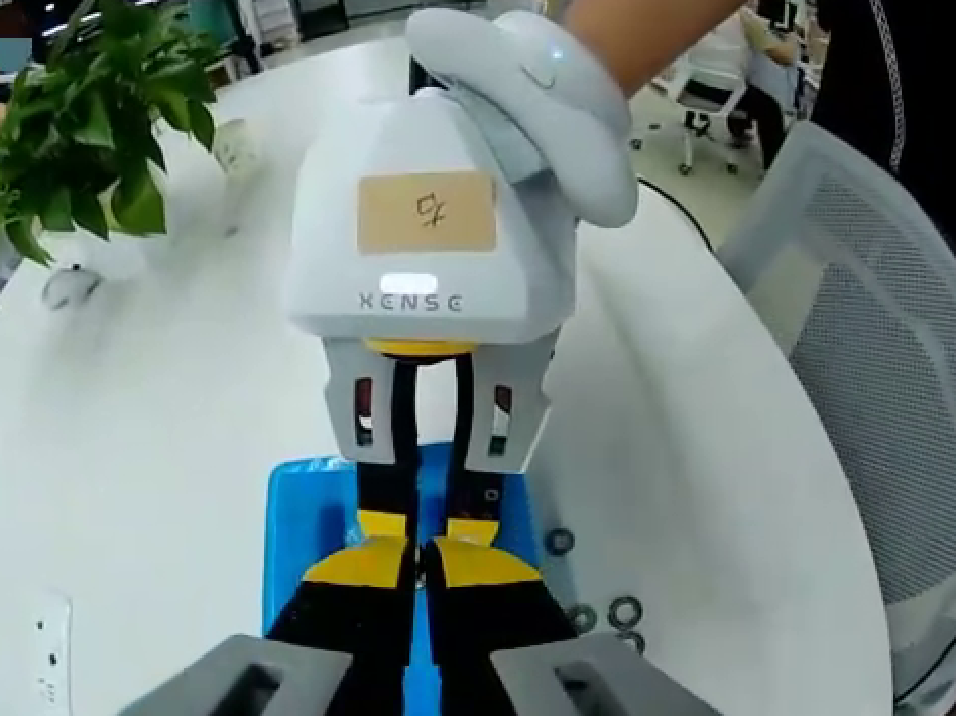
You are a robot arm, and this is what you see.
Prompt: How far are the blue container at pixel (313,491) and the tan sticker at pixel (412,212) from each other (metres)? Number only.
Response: 0.181

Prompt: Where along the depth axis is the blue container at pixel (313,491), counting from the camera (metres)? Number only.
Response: 0.214

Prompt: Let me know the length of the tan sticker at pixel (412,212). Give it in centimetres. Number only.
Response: 2.4

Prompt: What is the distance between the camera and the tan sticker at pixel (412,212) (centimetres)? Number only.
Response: 7.5

